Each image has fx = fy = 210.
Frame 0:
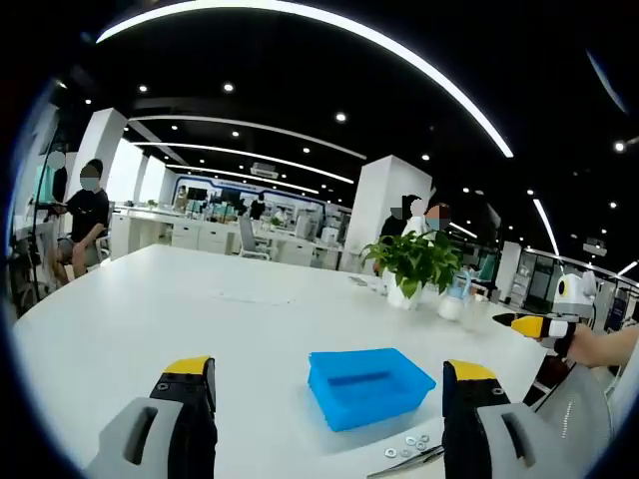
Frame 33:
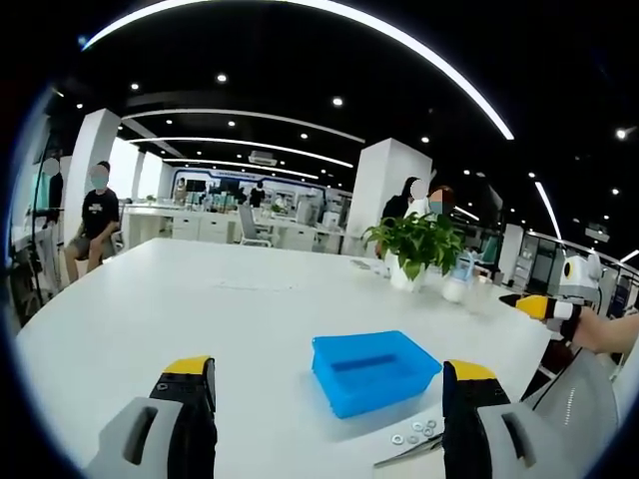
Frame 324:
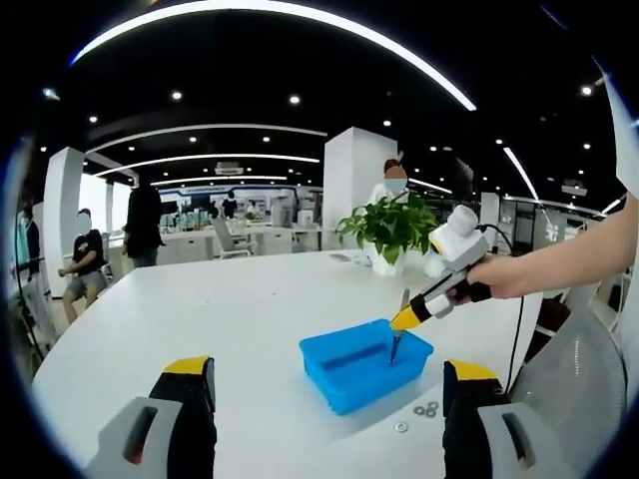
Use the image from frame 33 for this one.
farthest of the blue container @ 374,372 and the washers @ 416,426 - the blue container
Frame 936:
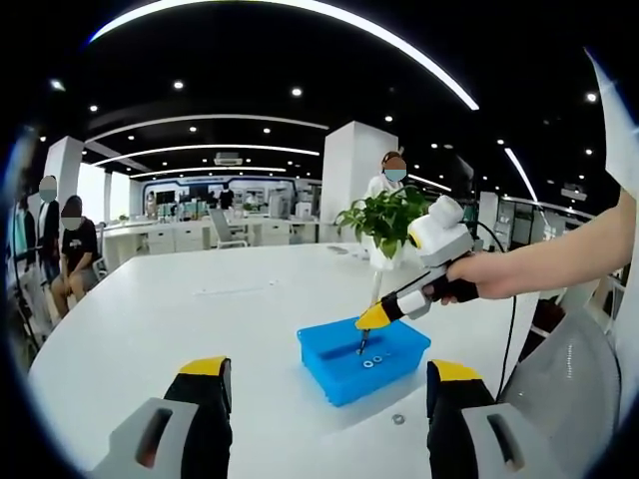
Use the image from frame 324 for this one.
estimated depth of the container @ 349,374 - 289 millimeters
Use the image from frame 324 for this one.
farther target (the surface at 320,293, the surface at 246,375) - the surface at 320,293
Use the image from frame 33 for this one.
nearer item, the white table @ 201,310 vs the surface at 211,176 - the white table @ 201,310
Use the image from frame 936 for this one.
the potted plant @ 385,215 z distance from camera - 708 millimeters
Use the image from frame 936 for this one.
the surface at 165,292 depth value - 462 millimeters
